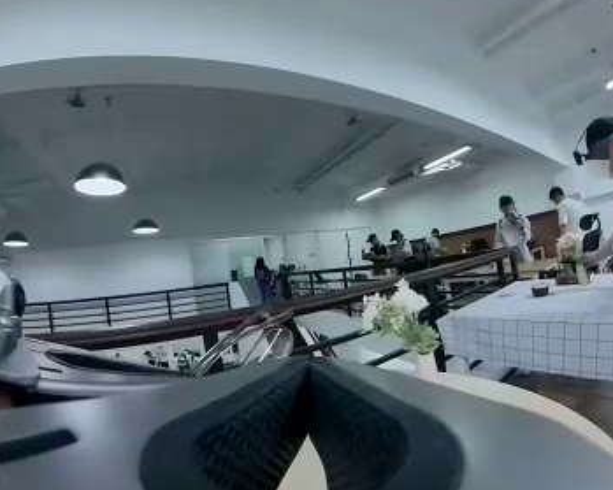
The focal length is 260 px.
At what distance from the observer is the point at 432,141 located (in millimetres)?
4756

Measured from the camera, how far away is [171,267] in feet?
18.131

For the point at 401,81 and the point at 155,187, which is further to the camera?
the point at 155,187

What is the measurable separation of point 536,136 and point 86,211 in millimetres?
8069

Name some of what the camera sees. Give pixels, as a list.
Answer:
- glasses (253,345)

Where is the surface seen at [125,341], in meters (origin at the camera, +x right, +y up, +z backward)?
(-0.654, -0.354, -0.838)

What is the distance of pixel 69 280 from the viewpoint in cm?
457.2

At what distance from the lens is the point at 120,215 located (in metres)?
4.959

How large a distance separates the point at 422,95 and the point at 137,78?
1804mm

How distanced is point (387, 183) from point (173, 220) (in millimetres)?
4946

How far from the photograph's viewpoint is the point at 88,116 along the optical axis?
9.030 ft

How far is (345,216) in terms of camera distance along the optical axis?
6.642 m

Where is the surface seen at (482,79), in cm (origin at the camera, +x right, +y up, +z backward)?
(194.8, 182.8, -231.3)

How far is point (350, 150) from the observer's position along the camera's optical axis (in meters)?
4.843

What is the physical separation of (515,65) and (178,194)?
21.420 feet

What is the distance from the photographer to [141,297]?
17.261 ft

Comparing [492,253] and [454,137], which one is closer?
[492,253]
